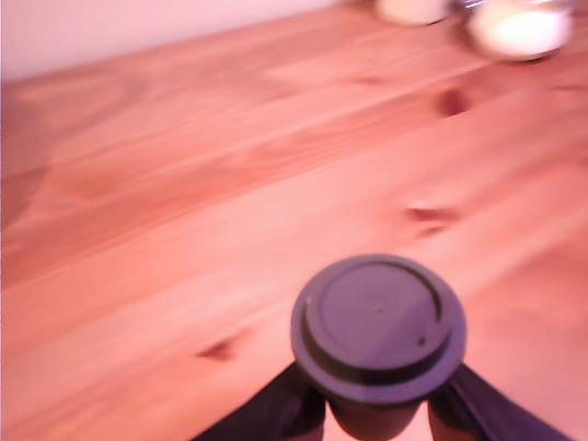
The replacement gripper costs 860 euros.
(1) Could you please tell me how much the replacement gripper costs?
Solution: 860 euros
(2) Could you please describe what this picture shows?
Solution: A dark, round-topped object sits between two dark gripper fingers above a wooden surface, with some blurry whitish objects in the background.
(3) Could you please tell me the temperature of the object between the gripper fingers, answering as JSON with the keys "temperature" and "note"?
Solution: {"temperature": null, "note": "The temperature can't be told from the photo."}
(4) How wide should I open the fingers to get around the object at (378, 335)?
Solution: 3.2 cm.
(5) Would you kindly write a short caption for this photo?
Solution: A gripper holds a round-lidded item over a wooden tabletop.
